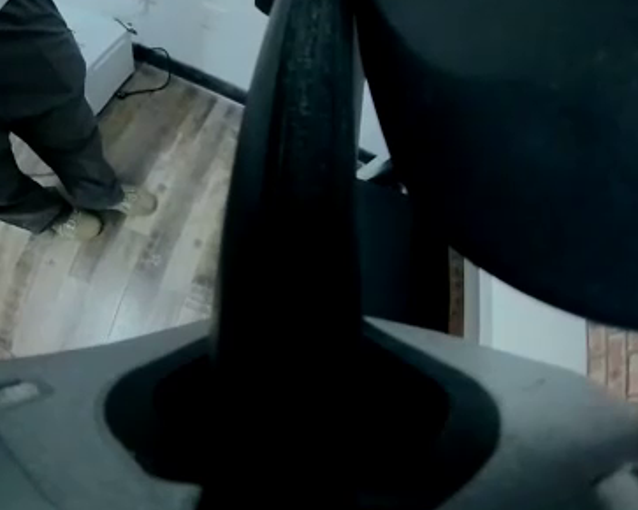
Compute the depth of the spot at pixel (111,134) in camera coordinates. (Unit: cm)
The depth is 83.1 centimetres.
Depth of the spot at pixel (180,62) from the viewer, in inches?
Around 35.3 inches.
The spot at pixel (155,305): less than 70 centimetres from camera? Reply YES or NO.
NO
